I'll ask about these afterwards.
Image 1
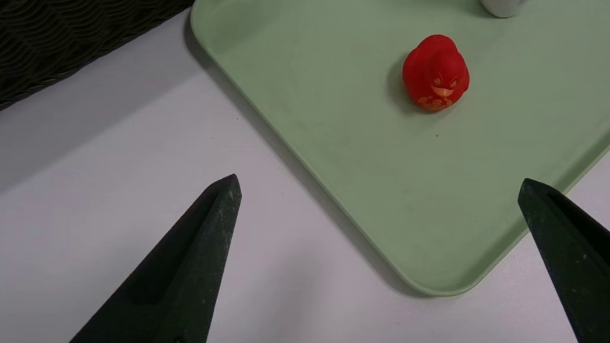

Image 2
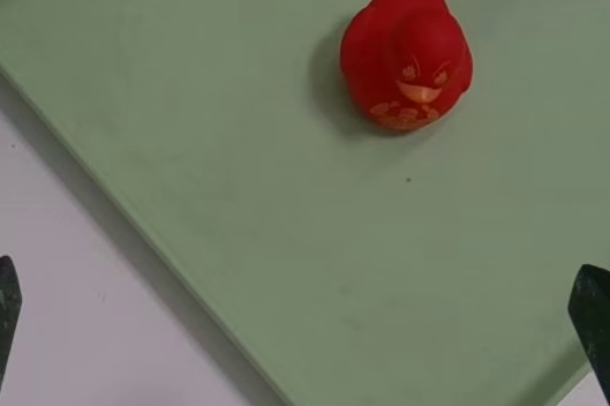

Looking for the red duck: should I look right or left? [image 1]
right

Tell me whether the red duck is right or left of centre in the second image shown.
right

